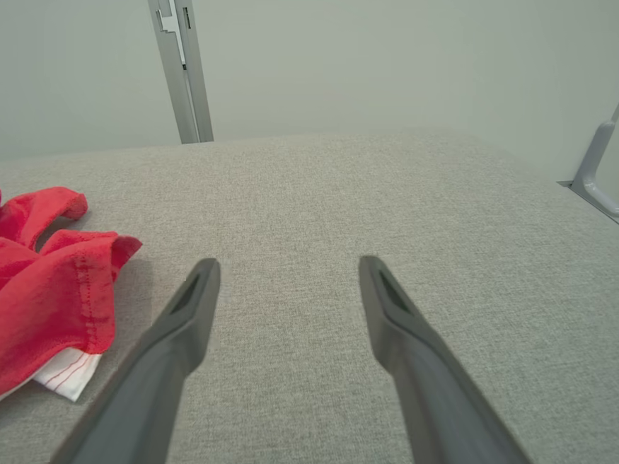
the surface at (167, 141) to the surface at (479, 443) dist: 809 millimeters
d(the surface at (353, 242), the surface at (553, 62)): 817 millimeters
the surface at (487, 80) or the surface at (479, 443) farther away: the surface at (487, 80)
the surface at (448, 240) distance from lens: 280 millimeters
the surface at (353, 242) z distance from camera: 273 millimeters
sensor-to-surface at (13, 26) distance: 580 millimeters
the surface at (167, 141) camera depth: 752 millimeters
